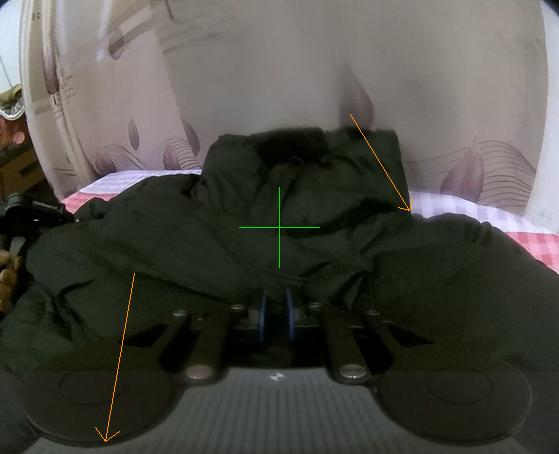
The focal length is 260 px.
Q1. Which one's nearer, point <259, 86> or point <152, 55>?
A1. Point <259, 86> sits closer.

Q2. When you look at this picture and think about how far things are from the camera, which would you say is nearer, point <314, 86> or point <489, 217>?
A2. Point <489, 217> is the nearer one.

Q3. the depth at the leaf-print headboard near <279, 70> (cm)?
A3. Approximately 26.1 cm.

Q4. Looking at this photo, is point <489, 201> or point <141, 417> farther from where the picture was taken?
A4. Looks like point <489, 201>.

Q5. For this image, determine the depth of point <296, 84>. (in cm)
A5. 26.6 cm from the camera.

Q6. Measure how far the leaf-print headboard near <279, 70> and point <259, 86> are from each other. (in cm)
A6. I get 3.4 cm.

